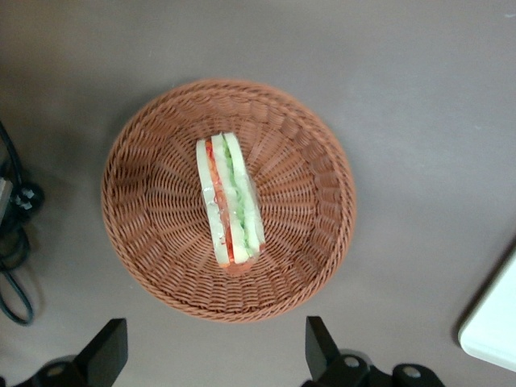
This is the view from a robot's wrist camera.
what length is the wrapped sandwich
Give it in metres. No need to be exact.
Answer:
About 0.15 metres
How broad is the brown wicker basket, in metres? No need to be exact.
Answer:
About 0.29 metres
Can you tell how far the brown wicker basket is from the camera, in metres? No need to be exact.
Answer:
About 0.41 metres
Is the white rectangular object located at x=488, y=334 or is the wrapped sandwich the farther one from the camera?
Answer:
The white rectangular object
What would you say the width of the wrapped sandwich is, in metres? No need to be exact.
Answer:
About 0.05 metres
